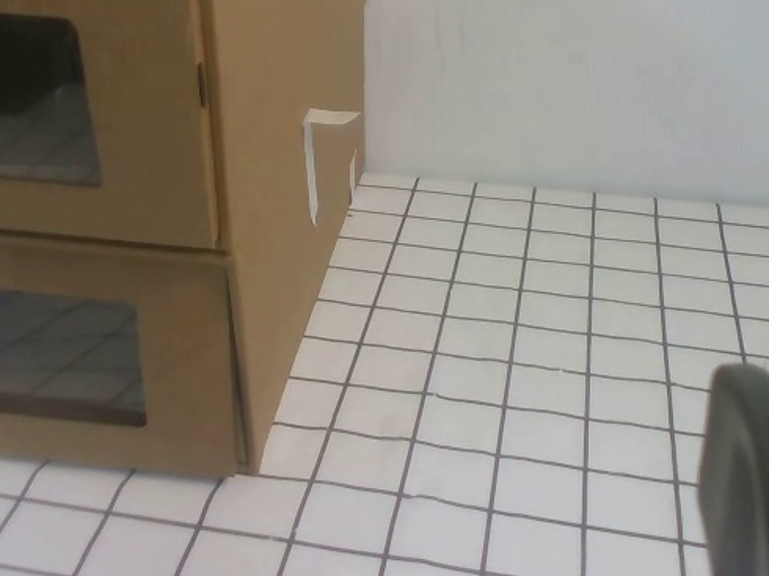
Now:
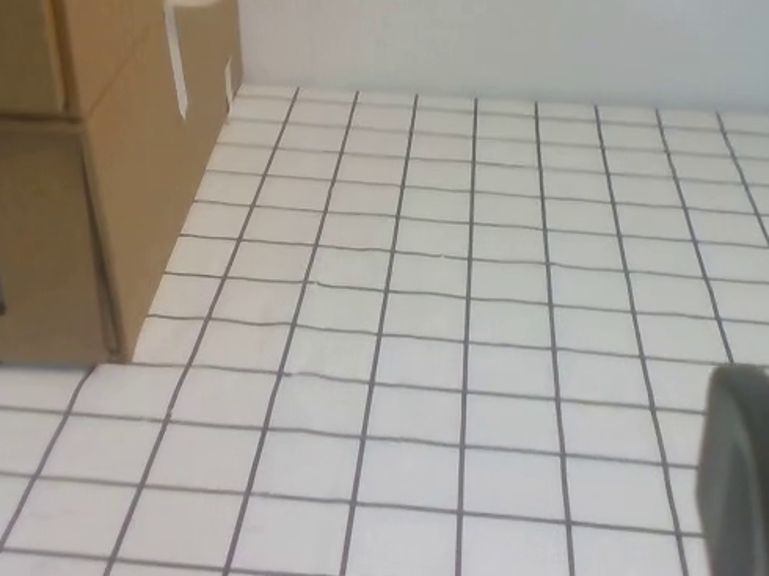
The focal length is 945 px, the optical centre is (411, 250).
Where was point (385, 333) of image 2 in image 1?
[503, 454]
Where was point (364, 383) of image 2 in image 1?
[483, 511]
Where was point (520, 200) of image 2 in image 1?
[639, 309]
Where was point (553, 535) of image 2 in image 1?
out of view
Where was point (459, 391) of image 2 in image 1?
[578, 526]
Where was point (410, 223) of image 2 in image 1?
[528, 332]
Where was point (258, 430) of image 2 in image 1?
[378, 558]
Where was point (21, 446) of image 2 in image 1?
[154, 561]
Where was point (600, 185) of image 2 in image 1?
[722, 296]
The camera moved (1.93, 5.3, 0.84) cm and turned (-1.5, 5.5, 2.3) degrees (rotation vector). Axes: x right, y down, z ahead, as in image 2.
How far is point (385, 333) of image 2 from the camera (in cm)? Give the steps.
In image 1: (503, 454)
Lens distortion: small
Without the rotation = (503, 454) rotated by (1.5, -5.5, -2.3) degrees = (419, 425)
Disparity in y = 425 - 333 = 92 px
Pixels from centre = 425 - 250 = 175 px
Depth = (focal length * move down - pixels from centre * move ahead) / disparity = (945 * 5.3 - 175 * 0.84) / 92 = (5008.5 - 147) / 92 = 4861.5 / 92 = 52.8 cm
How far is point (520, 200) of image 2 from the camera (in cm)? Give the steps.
In image 1: (639, 309)
Lens distortion: small
Without the rotation = (639, 309) rotated by (1.5, -5.5, -2.3) degrees = (546, 276)
Disparity in y = 276 - 200 = 76 px
Pixels from centre = 276 - 250 = 26 px
Depth = (focal length * move down - pixels from centre * move ahead) / disparity = (945 * 5.3 - 26 * 0.84) / 76 = (5008.5 - 21.84) / 76 = 4986.66 / 76 = 65.6 cm
